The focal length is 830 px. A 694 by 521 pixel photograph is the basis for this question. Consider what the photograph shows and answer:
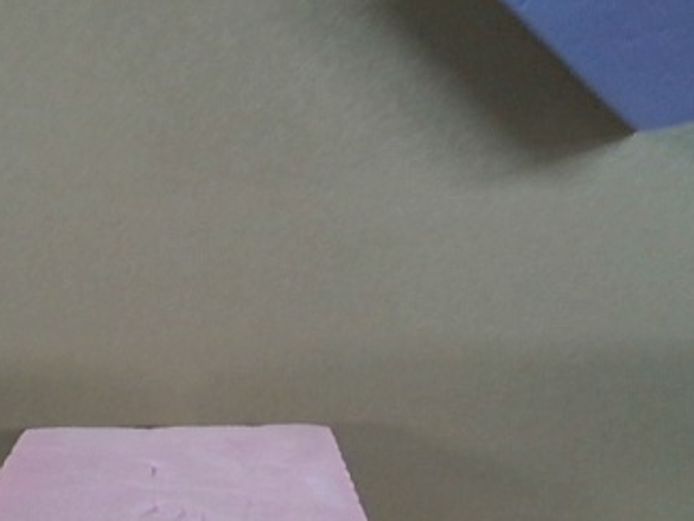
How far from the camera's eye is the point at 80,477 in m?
0.135

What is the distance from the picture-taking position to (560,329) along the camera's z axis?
0.203 m

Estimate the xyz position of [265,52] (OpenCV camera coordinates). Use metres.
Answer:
(-0.019, -0.047, 0.187)

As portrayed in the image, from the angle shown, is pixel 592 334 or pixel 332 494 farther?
pixel 592 334

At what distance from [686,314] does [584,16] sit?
7.9cm

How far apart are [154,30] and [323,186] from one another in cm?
5.2

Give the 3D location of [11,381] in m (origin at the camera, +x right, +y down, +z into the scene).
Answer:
(-0.078, 0.028, 0.183)

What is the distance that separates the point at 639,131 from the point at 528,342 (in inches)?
2.15

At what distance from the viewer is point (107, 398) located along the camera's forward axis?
18.7 centimetres

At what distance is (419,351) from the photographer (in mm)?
198

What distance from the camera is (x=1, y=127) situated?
180 millimetres

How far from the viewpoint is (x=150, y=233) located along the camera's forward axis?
0.612ft

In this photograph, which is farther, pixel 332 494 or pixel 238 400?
pixel 238 400

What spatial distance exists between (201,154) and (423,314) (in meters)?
0.064

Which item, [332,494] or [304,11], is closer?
[332,494]

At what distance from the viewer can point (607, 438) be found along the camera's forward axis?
20.6 cm

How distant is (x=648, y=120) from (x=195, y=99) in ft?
0.322

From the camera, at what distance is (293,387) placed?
194 mm

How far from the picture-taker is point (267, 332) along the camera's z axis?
192 millimetres

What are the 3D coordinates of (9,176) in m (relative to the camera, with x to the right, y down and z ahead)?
(-0.077, -0.019, 0.181)

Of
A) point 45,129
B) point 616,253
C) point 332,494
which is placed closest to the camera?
point 332,494

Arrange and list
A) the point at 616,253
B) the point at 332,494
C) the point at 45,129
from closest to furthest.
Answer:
1. the point at 332,494
2. the point at 45,129
3. the point at 616,253

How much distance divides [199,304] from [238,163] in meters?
0.034
